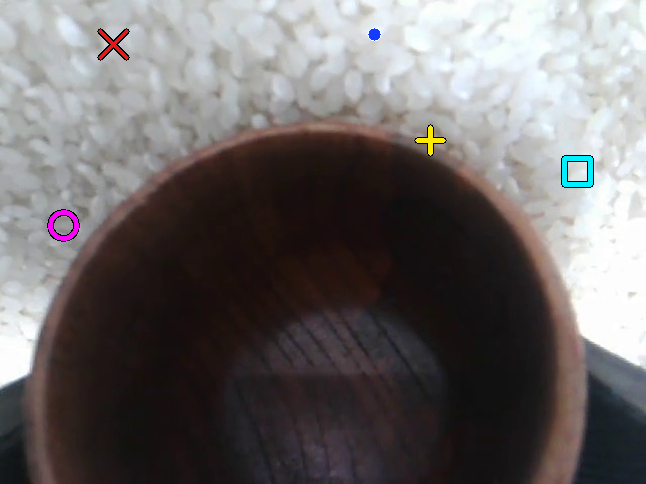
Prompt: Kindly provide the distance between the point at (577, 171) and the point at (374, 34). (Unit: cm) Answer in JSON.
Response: {"value_cm": 4.4}

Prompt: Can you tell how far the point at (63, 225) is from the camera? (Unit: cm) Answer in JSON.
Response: {"value_cm": 9.7}

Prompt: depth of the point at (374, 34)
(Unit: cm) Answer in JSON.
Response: {"value_cm": 7.5}

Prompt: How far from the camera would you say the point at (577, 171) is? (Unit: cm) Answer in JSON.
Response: {"value_cm": 8.8}

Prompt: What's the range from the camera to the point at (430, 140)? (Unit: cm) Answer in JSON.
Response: {"value_cm": 8.6}

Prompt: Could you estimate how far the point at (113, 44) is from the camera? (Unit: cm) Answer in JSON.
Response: {"value_cm": 7.7}

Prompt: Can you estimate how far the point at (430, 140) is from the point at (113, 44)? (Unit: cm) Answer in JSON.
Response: {"value_cm": 5.3}

